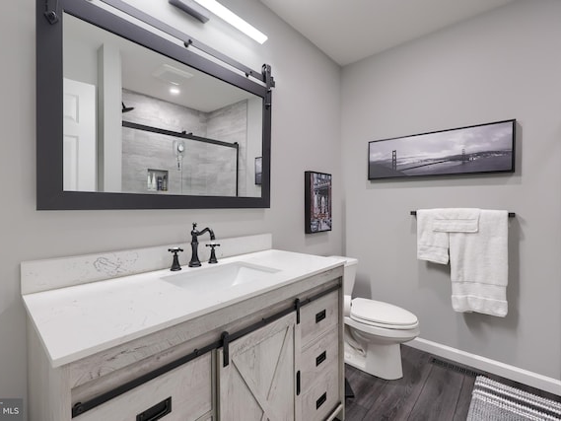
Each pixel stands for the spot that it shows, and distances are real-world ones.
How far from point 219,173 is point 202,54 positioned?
0.65 meters

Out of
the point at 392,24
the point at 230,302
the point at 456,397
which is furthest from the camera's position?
the point at 392,24

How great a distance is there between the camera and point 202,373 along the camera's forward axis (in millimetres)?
832

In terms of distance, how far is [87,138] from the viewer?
1056mm

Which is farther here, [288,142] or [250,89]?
[288,142]

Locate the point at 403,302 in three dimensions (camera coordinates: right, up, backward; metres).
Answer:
(1.04, -0.78, -2.34)

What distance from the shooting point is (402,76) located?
91.4 inches

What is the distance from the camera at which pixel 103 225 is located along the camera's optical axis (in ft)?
3.65

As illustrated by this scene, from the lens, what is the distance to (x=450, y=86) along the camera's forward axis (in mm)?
2113

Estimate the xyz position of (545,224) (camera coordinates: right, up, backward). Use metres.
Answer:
(1.69, -0.09, -1.80)

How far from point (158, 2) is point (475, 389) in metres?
2.86

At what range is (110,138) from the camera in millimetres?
1125

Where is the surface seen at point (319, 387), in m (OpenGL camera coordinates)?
(0.19, -0.89, -1.35)

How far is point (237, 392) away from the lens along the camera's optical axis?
921 millimetres

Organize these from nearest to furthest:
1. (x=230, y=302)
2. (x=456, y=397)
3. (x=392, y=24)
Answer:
(x=230, y=302) < (x=456, y=397) < (x=392, y=24)

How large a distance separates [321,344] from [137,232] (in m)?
1.06

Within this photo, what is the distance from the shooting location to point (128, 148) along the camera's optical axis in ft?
3.89

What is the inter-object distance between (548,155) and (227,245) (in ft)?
6.88

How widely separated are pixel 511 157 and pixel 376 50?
1.38 meters

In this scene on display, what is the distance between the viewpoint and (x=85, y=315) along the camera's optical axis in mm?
748

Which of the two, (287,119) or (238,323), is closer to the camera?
(238,323)

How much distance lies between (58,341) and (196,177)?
3.21ft

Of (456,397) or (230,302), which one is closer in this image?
(230,302)
